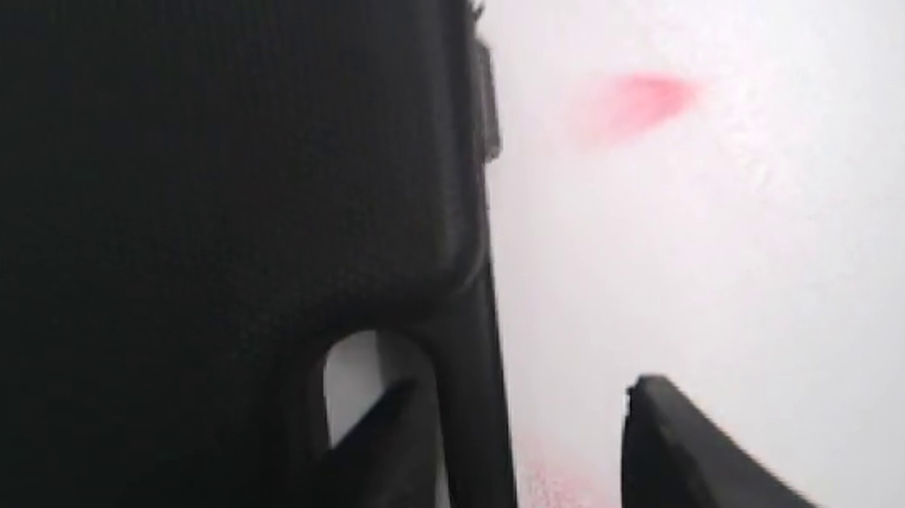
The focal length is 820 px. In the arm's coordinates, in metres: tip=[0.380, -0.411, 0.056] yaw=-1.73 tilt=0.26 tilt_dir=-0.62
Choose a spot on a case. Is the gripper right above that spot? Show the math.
Case: pixel (210, 189)
Where the gripper would land: (509, 395)
Gap right in the image ≈ -0.050 m
Gap up in the image ≈ 0.040 m
Image right, in the arm's axes = (cos(yaw), sin(yaw)) = (cos(-1.73), sin(-1.73)) = (-0.159, -0.987)
Image up, in the arm's axes = (-sin(yaw), cos(yaw)) = (0.987, -0.159)
Move = gap right * image right + gap up * image up = -0.050 * (-0.159, -0.987) + 0.040 * (0.987, -0.159) = (0.047, 0.043) m
New position = tip + move = (0.380, -0.411) + (0.047, 0.043) = (0.427, -0.368) m
Distance to move = sqrt(0.047^2 + 0.043^2) = 0.064 m
Lined up (within 0.02 m)? 0.064 >= 0.02, so no
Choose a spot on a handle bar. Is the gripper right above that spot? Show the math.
Handle bar: pixel (490, 490)
Where the gripper would land: (509, 395)
Gap right in the image ≈ -0.004 m
Gap up in the image ≈ -0.018 m
Image right, in the arm's axes = (cos(yaw), sin(yaw)) = (cos(-1.73), sin(-1.73)) = (-0.159, -0.987)
Image up, in the arm's axes = (-sin(yaw), cos(yaw)) = (0.987, -0.159)
Move = gap right * image right + gap up * image up = -0.004 * (-0.159, -0.987) + (-0.018) * (0.987, -0.159) = (-0.017, 0.007) m
New position = tip + move = (0.380, -0.411) + (-0.017, 0.007) = (0.363, -0.404) m
Distance to move = sqrt((-0.017)^2 + 0.007^2) = 0.018 m
Lined up (within 0.02 m)? 0.018 < 0.02, so yes
